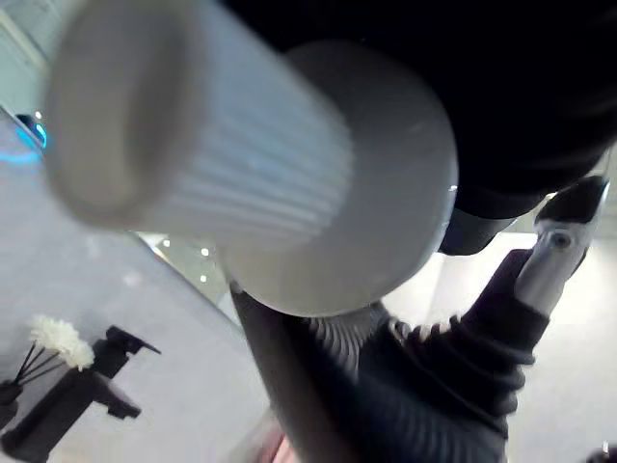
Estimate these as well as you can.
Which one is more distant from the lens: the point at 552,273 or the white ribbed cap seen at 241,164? It's the point at 552,273.
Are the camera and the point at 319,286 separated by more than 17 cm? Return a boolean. false
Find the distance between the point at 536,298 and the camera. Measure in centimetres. Its depth is about 15.7 cm.
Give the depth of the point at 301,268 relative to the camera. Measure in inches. The camera is 2.8 in from the point at 301,268.
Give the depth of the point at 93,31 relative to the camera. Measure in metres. Estimated at 0.043 m.
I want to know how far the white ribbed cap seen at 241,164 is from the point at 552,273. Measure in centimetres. Somewhere around 18.0 cm.
